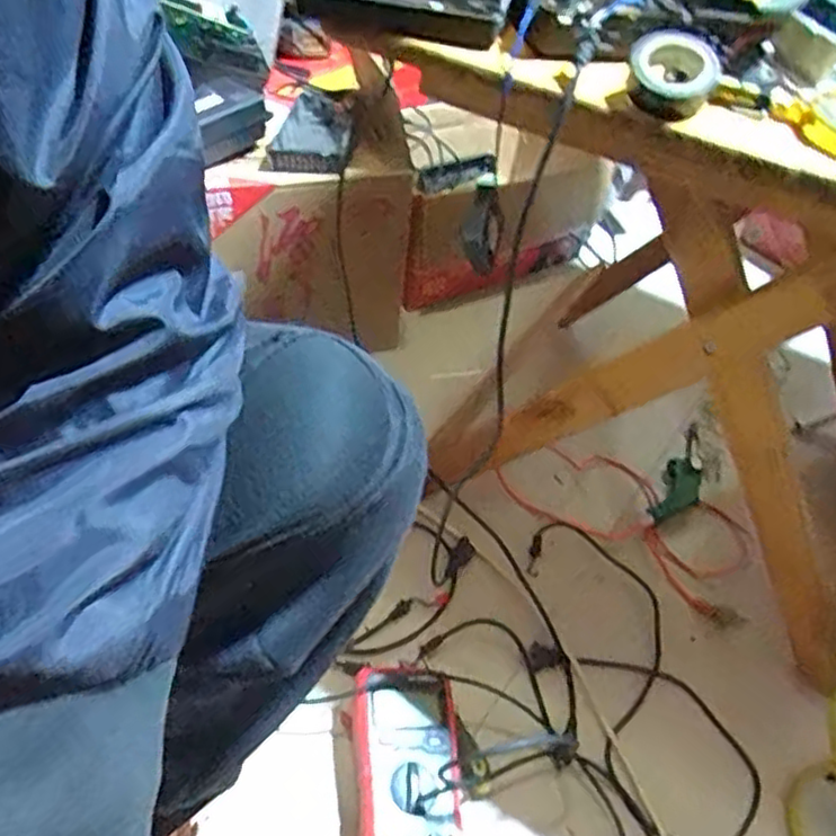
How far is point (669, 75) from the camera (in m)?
0.420
